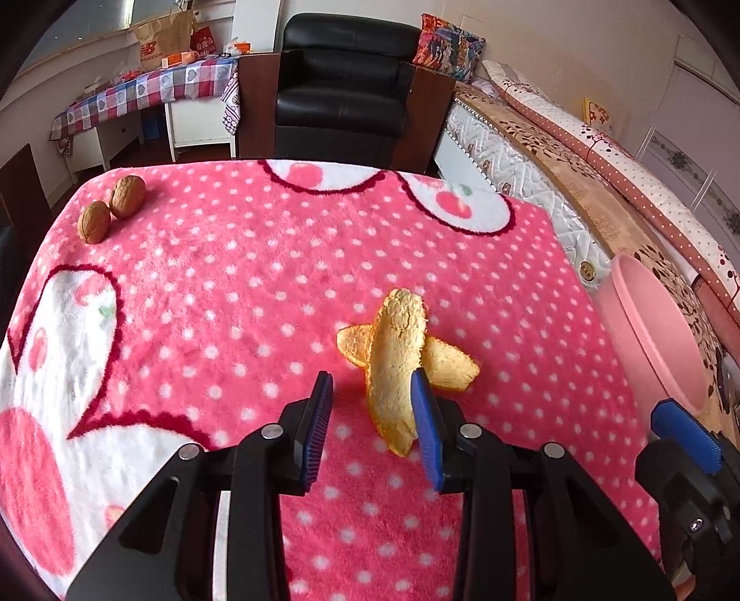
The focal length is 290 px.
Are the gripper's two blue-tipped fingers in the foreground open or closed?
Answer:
Open, with a gap between them
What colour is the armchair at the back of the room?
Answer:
The armchair is black.
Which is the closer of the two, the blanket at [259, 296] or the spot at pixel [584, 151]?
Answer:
blanket at [259, 296]
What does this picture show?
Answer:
A gripper reaches over a table covered with a spotted cloth, where pieces of citrus peel and two walnuts lie, with an armchair and a bed in the background.
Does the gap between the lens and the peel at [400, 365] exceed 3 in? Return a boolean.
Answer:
True
